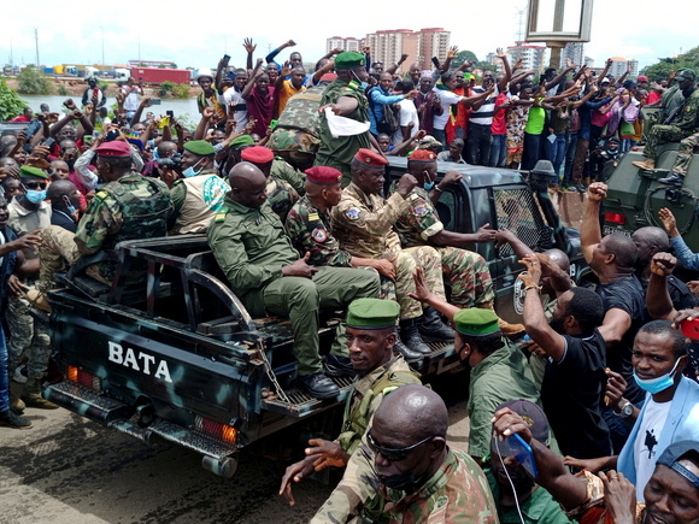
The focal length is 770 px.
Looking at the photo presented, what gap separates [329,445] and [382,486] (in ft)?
3.09

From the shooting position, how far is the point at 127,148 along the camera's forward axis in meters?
5.94

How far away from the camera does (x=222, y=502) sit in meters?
5.21

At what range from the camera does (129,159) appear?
597 centimetres

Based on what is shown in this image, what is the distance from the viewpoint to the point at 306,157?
7.28 m

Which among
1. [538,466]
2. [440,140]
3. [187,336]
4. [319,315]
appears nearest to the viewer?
[538,466]

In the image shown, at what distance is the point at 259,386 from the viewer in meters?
4.51

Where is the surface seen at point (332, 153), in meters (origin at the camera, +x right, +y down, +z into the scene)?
(-0.16, -0.97, 6.90)

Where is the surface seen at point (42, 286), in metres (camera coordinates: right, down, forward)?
(-2.35, 0.18, 5.96)

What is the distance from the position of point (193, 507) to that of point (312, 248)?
1.92 meters

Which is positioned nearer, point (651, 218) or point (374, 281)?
point (374, 281)

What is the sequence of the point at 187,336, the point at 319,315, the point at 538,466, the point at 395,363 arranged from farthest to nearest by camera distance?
the point at 319,315
the point at 187,336
the point at 395,363
the point at 538,466

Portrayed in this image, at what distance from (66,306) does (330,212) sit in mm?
1994

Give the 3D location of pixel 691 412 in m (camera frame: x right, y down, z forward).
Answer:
(1.47, 0.65, 3.30)

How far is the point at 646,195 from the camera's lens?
10073 millimetres

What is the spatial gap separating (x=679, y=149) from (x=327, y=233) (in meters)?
6.75

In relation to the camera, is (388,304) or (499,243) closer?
(388,304)

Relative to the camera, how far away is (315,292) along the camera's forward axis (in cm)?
488

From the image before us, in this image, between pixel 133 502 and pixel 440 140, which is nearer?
pixel 133 502

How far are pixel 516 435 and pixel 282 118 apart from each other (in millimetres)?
5202

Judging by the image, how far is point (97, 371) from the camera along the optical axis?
5.32 metres

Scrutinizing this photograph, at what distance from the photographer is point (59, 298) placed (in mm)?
5454

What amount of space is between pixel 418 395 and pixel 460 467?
0.29 m
